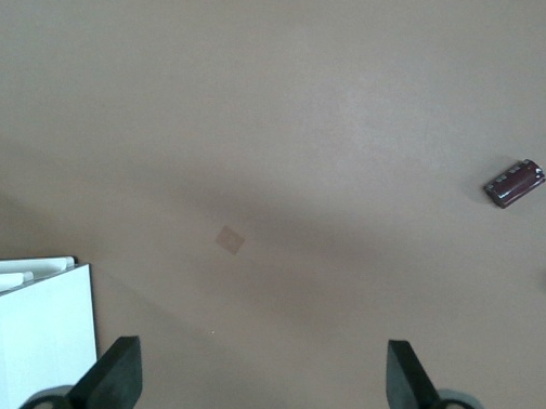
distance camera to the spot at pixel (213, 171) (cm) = 49.3
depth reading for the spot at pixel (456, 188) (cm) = 45.1
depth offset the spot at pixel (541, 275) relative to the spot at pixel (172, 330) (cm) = -7.7
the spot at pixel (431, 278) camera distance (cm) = 46.6
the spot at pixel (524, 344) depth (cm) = 45.7
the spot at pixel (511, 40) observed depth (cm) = 42.6
